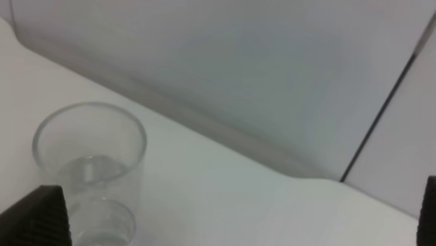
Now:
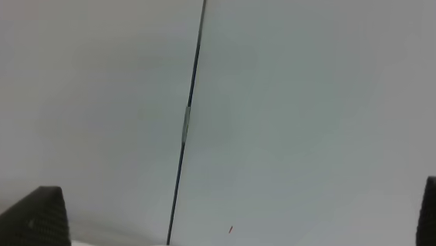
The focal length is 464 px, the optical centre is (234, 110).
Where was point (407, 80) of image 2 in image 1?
out of view
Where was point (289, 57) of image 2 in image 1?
out of view
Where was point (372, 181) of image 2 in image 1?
out of view
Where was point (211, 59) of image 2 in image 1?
out of view
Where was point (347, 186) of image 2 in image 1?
out of view
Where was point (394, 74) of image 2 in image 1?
out of view
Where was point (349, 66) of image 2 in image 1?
out of view
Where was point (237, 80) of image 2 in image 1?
out of view
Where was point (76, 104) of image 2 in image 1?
out of view
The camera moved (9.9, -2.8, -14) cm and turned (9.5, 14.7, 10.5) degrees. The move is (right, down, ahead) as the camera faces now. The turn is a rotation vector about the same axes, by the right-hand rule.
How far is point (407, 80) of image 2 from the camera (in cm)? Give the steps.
Same point in image 1: out of view, so can't triangulate
Depth ≈ 47.3 cm
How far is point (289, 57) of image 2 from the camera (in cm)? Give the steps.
Same point in image 1: out of view, so can't triangulate
Depth ≈ 47.5 cm
